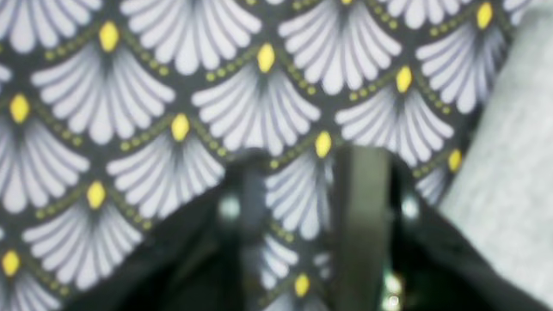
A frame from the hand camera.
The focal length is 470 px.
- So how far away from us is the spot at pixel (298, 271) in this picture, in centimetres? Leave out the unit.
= 12.7
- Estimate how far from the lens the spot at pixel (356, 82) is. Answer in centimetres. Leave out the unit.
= 12.5
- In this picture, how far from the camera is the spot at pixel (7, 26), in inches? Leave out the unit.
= 4.6
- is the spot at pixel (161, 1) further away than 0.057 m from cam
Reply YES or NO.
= YES.
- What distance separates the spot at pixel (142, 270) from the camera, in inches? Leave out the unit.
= 3.1
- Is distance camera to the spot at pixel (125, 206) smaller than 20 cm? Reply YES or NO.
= YES.
